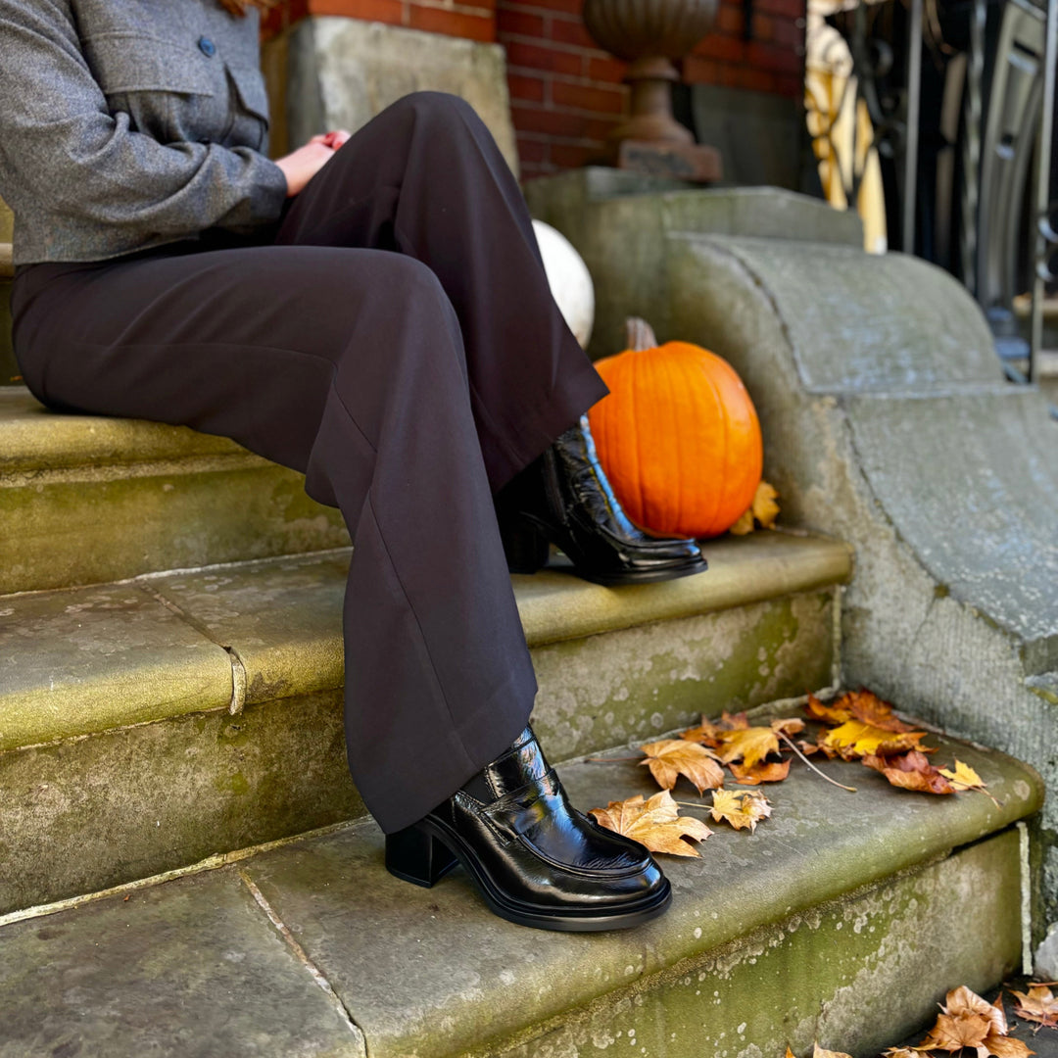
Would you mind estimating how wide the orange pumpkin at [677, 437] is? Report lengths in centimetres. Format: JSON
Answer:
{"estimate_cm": 20.1}
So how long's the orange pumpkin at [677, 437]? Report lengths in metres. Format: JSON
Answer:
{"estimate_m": 0.287}
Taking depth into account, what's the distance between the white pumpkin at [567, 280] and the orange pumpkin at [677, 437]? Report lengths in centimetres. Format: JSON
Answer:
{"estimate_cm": 37.4}
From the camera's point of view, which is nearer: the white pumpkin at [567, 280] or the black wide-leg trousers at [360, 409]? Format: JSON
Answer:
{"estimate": "black wide-leg trousers"}
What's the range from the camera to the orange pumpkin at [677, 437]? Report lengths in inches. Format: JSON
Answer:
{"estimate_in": 76.8}
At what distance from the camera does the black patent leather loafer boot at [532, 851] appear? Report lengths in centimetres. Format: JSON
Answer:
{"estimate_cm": 140.7}
